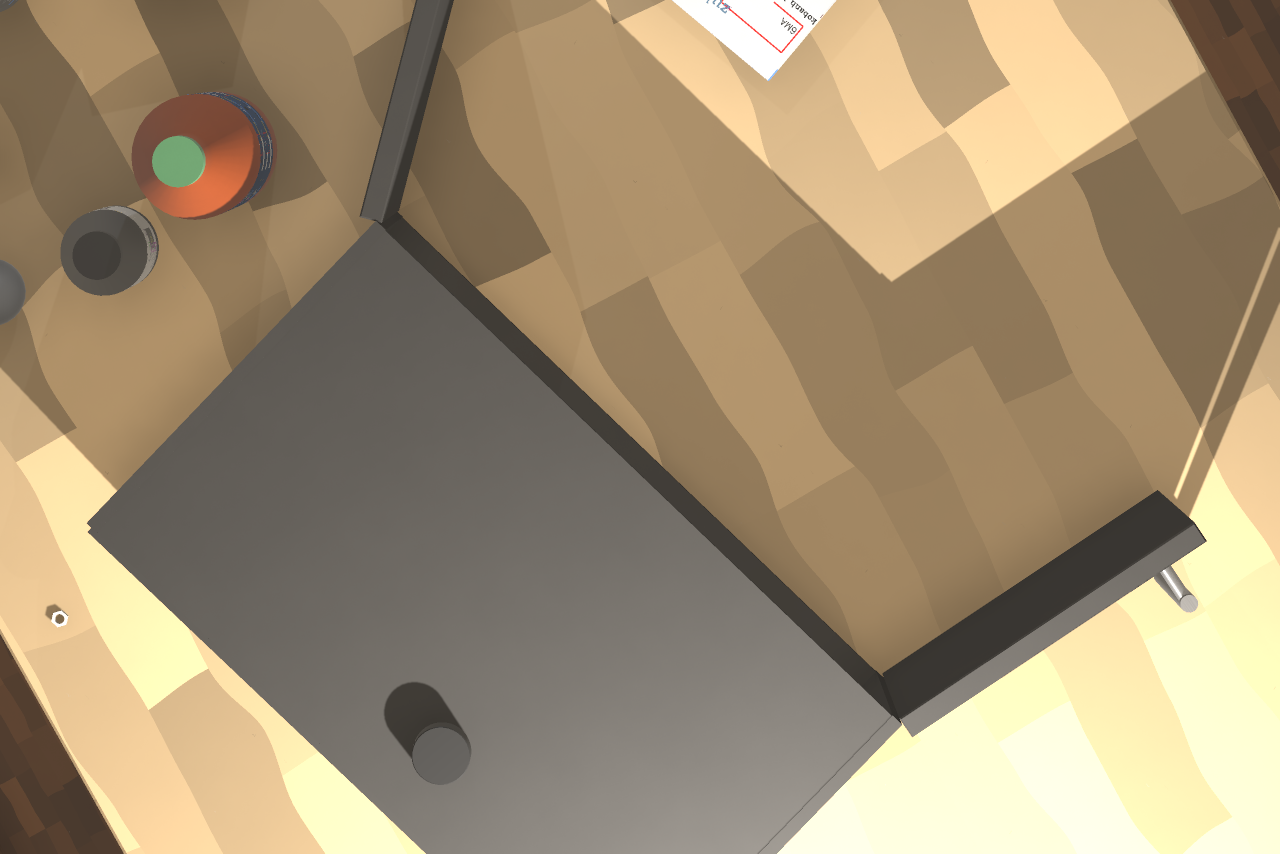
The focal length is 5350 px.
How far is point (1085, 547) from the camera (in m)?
3.408
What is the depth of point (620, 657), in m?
3.224
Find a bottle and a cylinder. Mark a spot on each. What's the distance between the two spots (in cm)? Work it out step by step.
Bottle: pixel (203, 154), depth ≈ 314.2 cm
Cylinder: pixel (441, 753), depth ≈ 320.7 cm
Difference across the image ≈ 38.1 cm
Depth difference = 320.7 − 314.2 = 6.5 cm
Total distance = √(difference across the image² + depth difference²) = √(38.1² + 6.5²) = 38.7 cm
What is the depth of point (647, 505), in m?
3.217
